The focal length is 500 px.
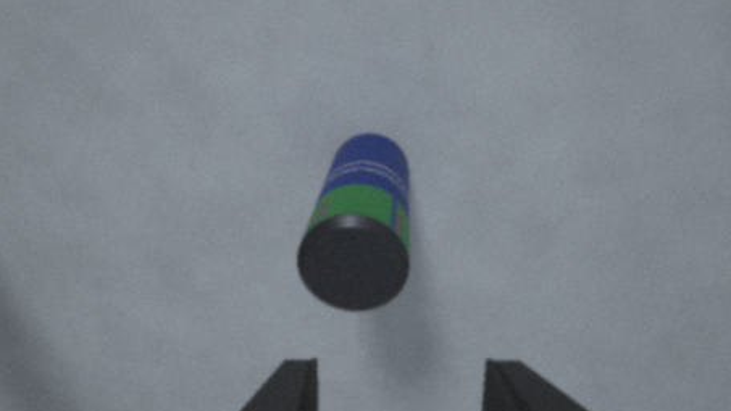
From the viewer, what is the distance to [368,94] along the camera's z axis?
1.080ft

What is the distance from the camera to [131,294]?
413mm

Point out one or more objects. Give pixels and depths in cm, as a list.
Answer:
- can (359,228): 21.9 cm

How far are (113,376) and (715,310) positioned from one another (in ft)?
1.67

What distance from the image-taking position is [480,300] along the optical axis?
1.278ft

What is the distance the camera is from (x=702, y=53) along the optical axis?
30.4 centimetres

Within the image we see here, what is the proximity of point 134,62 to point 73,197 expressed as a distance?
0.12 m

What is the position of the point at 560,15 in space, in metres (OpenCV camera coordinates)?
(0.116, -0.113, 0.301)

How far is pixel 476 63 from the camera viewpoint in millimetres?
316

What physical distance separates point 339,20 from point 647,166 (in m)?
0.22

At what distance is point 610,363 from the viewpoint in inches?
15.96

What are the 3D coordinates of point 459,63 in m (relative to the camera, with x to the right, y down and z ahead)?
(0.059, -0.089, 0.317)

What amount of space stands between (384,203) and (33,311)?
0.36 metres

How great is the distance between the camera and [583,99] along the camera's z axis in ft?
1.05

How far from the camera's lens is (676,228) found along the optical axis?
0.35 m
